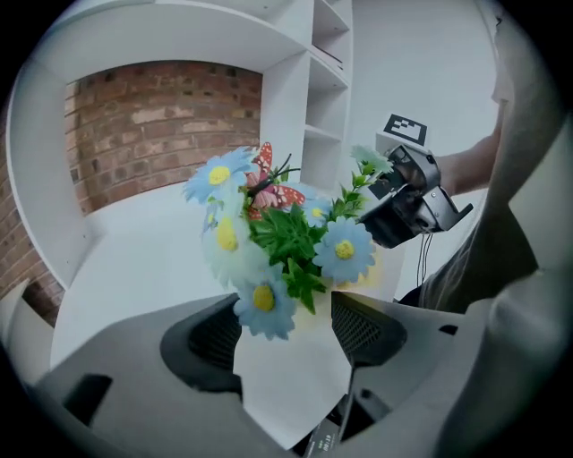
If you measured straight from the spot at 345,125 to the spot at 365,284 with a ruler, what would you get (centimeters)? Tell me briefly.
Close to 62.2 cm.
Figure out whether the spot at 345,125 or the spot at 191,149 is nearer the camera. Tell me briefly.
The spot at 191,149, by the look of it.
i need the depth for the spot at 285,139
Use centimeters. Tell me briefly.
41.1 cm from the camera.
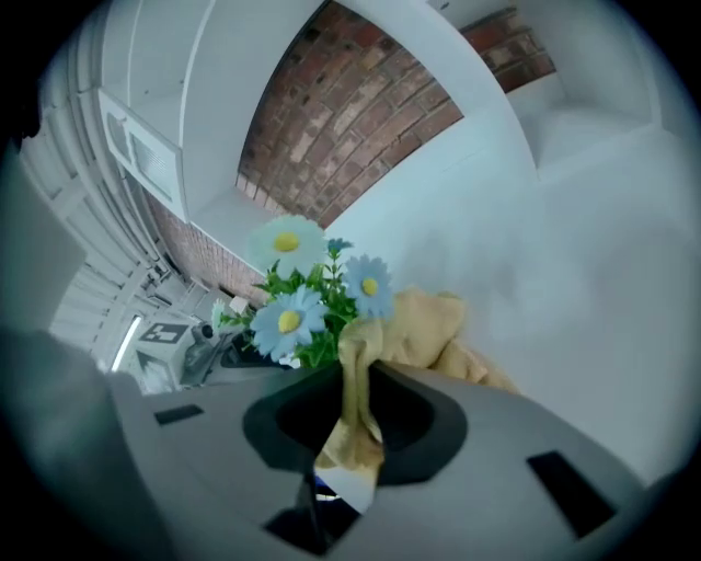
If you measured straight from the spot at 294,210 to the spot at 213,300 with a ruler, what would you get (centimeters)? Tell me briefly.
Close to 224.2 cm.
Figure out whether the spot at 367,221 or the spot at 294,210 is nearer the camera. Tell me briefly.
The spot at 367,221, by the look of it.
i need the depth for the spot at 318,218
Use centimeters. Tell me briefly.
69.1 cm from the camera.
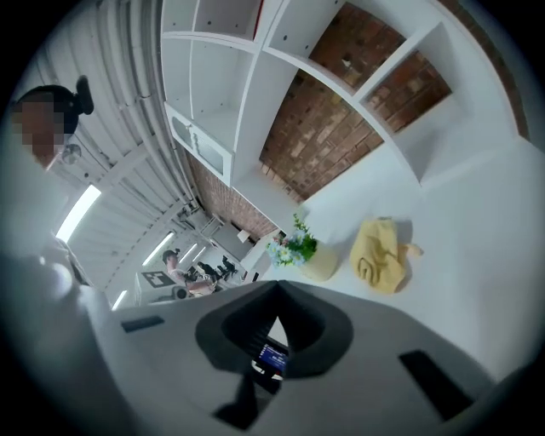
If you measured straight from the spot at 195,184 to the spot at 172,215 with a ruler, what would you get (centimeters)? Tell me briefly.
Close to 114.7 cm.
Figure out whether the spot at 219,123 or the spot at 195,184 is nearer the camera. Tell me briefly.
The spot at 219,123, by the look of it.
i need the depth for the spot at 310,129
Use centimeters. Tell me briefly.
55.8 cm from the camera.
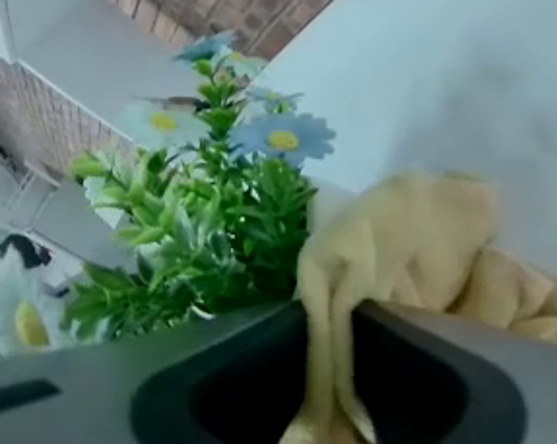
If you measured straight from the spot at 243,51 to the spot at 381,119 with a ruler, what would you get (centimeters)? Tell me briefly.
Close to 49.4 cm.
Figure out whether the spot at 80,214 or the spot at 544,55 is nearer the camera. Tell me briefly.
The spot at 544,55, by the look of it.
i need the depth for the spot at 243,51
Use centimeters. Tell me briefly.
63.6 cm from the camera.
